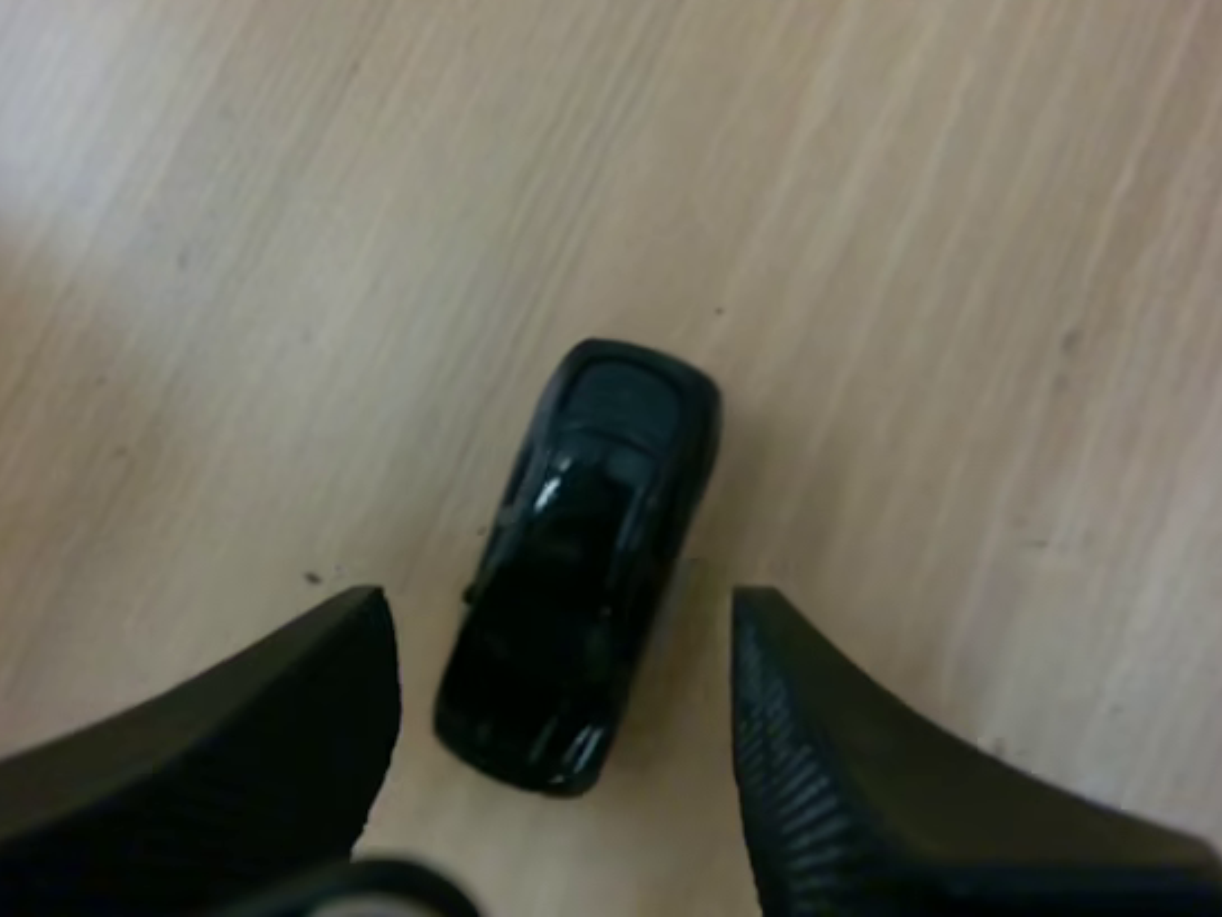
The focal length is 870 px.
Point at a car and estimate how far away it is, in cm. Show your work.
Position in the image: (586, 561)
Edges: (497, 780), (653, 352)
Apparent size = sqrt((653 - 497)^2 + (780 - 352)^2) = 456 px
True size ≈ 6.7 cm
Distance = focal length * true size / apparent size = 870 * 6.7 / 456 = 12.8 cm
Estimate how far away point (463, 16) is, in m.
0.160
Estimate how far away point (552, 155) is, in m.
0.155
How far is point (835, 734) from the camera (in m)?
0.081
